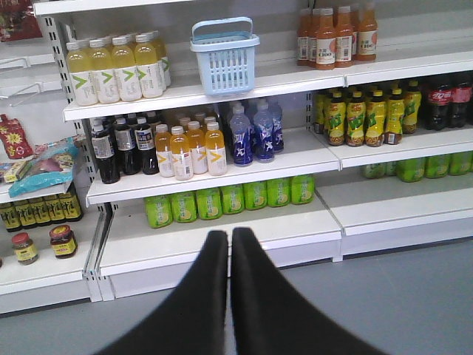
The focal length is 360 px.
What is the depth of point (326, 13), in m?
1.205
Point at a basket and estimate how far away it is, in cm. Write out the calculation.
Position in the image: (225, 68)
Edge pixels: (196, 60), (254, 53)
Apparent size = sqrt((254 - 196)**2 + (60 - 53)**2) = 58 px
Physical size ~ 16.7 cm
Distance from the camera = focal length * physical size / apparent size = 360 * 16.7 / 58 = 103.7 cm
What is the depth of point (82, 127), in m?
1.418
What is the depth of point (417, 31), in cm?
148.9
